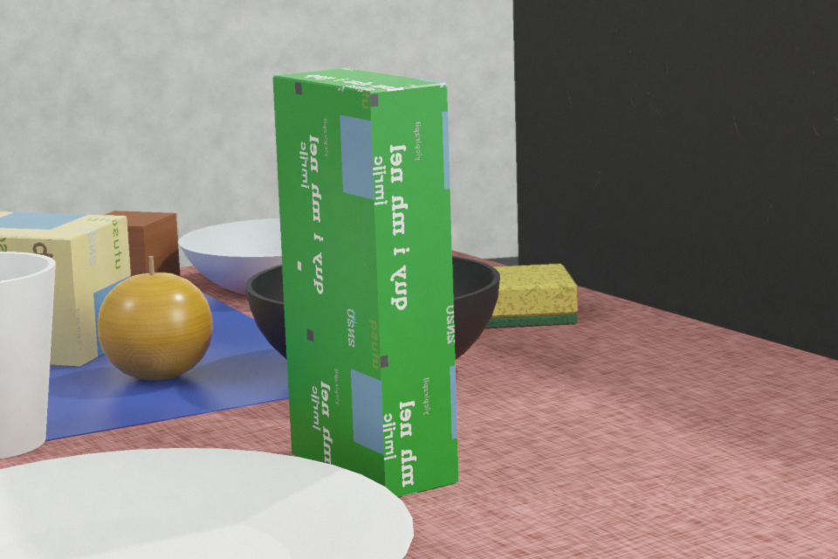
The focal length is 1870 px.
**Please identify which of the surface at (402,108) and the surface at (715,390) is nearest the camera.**
the surface at (402,108)

**Has the box seen at (368,274) got more than 40 centimetres of space between it and the camera?**
yes

**From the camera, how far is the surface at (69,486) in centimetres?**
81.5 centimetres

**Measure the surface at (402,108) to the surface at (715,390), straight line. Use centimetres.**
27.2 centimetres

